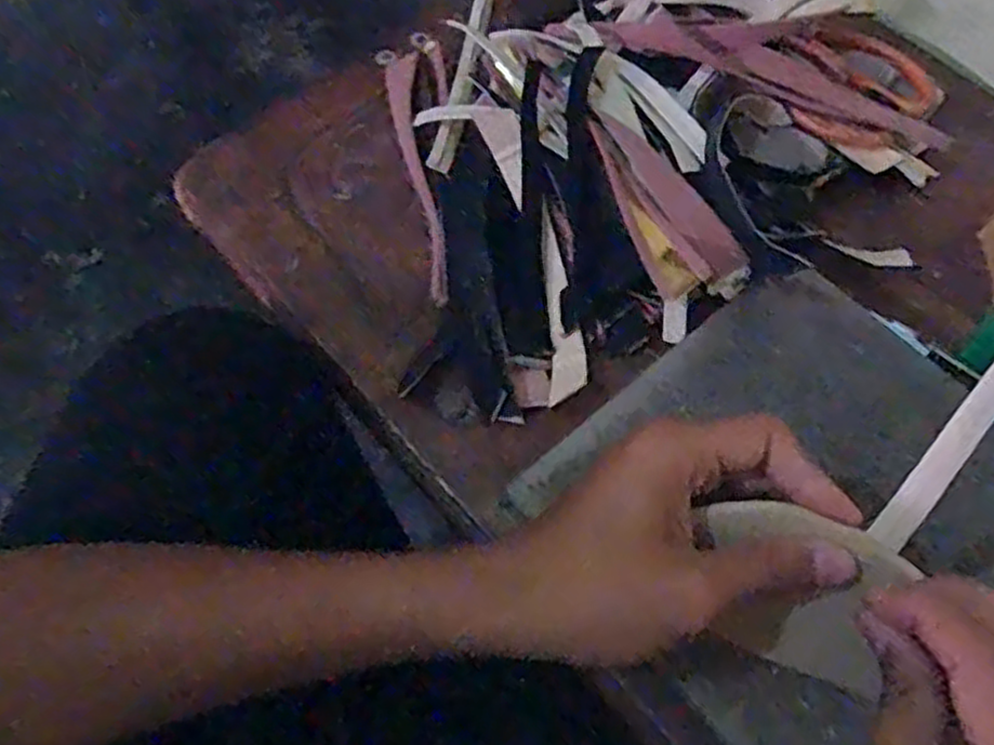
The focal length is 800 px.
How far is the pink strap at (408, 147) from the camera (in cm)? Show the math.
Opposite edges: (400, 54), (432, 302)
True size ≈ 15.4 cm
Size in the image = √((432 − 400)² + (302 − 54)²) = 250 px
Distance from the camera = focal length × true size ÷ size in the image = 800 × 15.4 ÷ 250 = 49.3 cm
